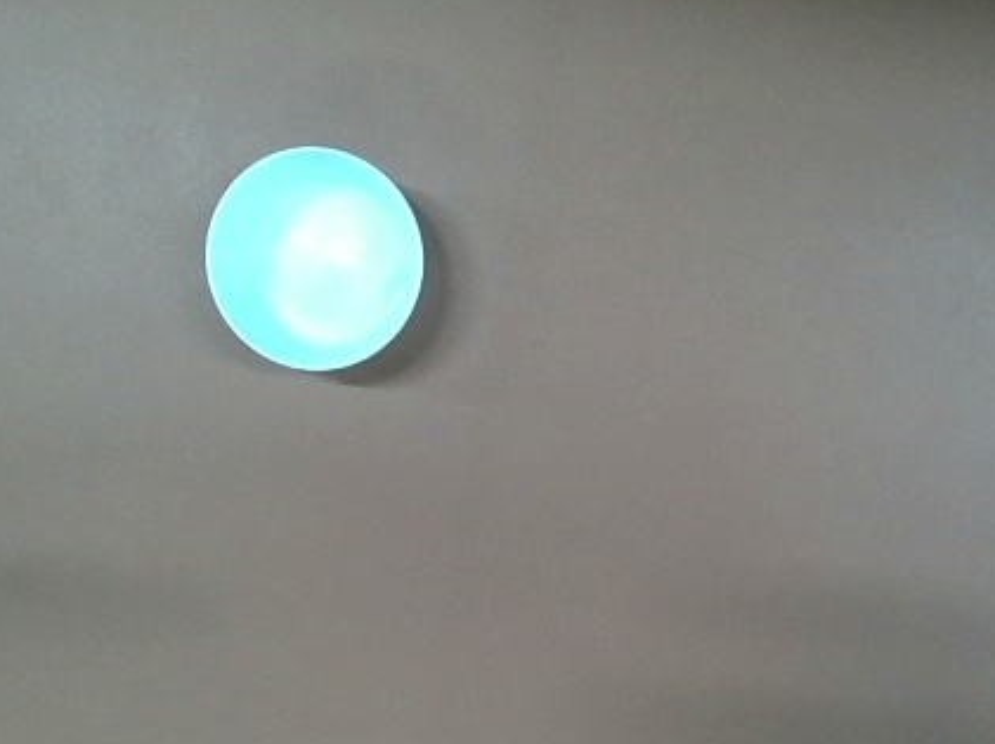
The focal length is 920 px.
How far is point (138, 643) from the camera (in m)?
0.578
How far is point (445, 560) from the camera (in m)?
0.564
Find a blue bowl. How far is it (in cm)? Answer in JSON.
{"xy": [315, 244], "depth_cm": 53.3}
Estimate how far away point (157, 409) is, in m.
0.557
